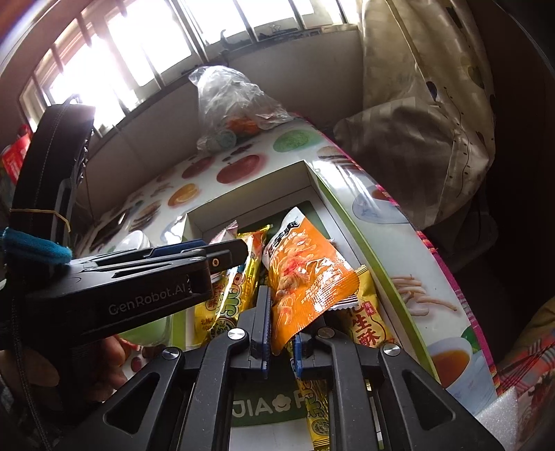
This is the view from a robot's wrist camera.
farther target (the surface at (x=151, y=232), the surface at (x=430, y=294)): The surface at (x=151, y=232).
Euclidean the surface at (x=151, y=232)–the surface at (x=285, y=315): 31.8 centimeters.
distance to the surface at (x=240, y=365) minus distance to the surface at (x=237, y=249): -8.4 centimeters.
